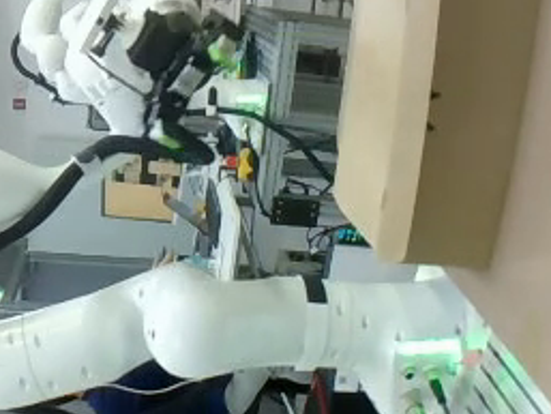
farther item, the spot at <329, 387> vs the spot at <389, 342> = spot at <329, 387>
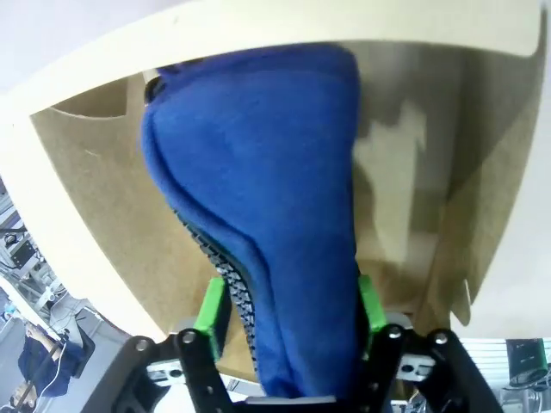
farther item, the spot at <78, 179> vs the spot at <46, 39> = spot at <46, 39>
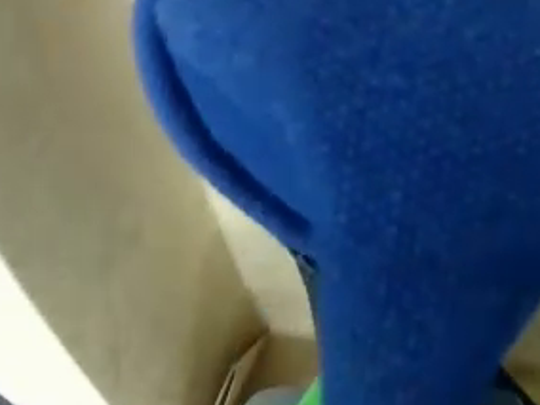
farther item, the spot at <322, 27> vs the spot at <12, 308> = spot at <12, 308>
